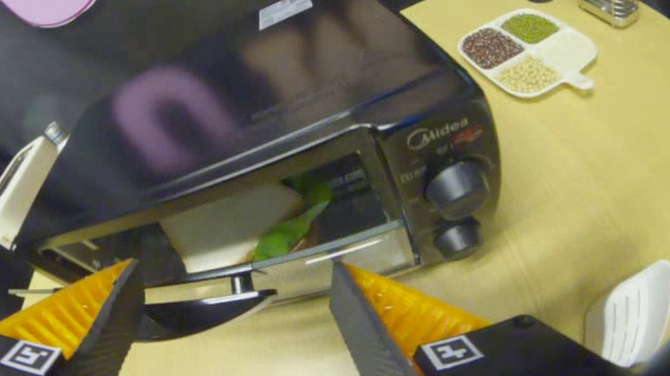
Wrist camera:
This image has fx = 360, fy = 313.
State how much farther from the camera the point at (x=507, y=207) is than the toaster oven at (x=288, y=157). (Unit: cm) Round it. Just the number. 16
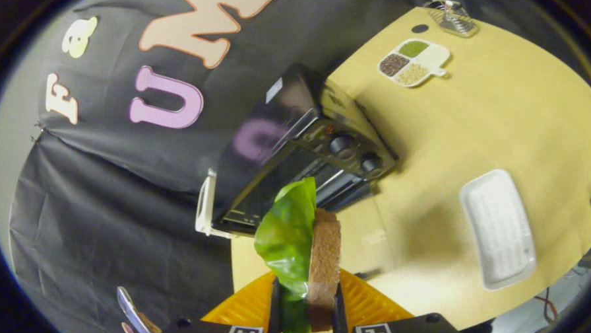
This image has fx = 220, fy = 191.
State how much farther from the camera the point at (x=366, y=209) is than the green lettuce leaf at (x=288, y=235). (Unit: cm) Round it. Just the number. 27
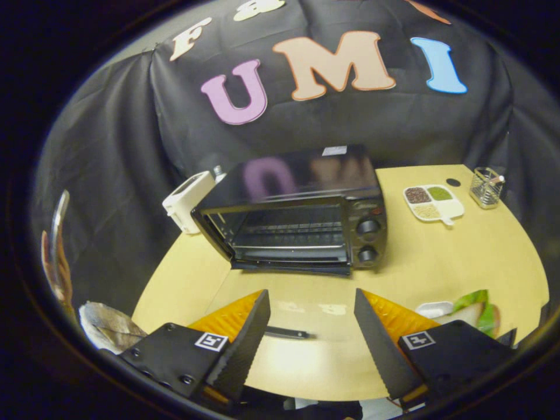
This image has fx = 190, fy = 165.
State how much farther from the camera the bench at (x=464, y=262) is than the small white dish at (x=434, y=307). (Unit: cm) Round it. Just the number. 4
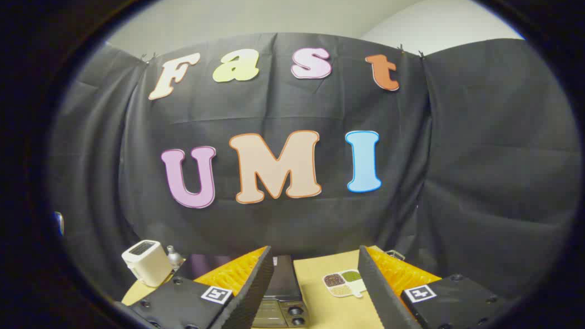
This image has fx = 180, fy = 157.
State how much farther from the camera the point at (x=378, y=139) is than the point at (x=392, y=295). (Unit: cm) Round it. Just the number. 71
